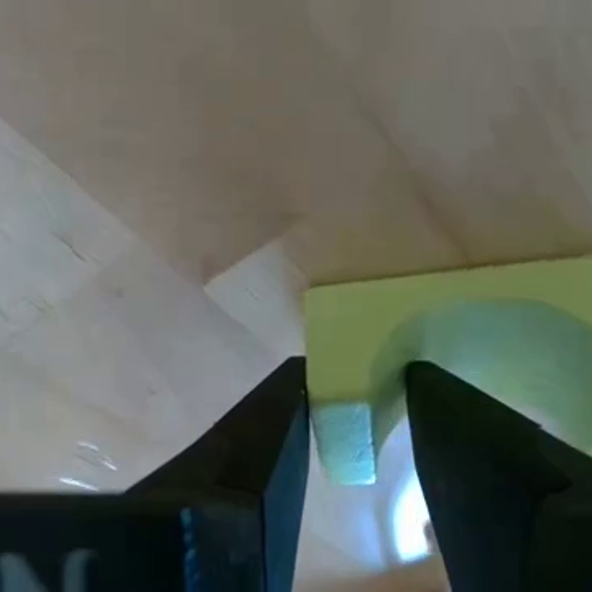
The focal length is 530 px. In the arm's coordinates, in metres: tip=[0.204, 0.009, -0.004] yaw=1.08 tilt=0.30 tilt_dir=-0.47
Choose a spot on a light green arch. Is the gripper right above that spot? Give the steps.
Light green arch: at (490, 370)
Spot straight below the gripper: (361, 385)
Error right in the picture ~ 0.027 m
Error up in the picture ~ 0.003 m
Picture right, in the arm's axes = (cos(yaw), sin(yaw)) = (cos(1.08), sin(1.08)) = (0.471, 0.882)
Picture up, in the arm's axes = (-sin(yaw), cos(yaw)) = (-0.882, 0.471)
Move = error right * picture right + error up * picture up = 0.027 * (0.471, 0.882) + 0.003 * (-0.882, 0.471) = (0.010, 0.025) m
New position = tip + move = (0.204, 0.009) + (0.010, 0.025) = (0.214, 0.034) m
Distance to move = sqrt(0.010**2 + 0.025**2) = 0.027 m
Lined up (within 0.02 m)? 0.027 >= 0.02, so no
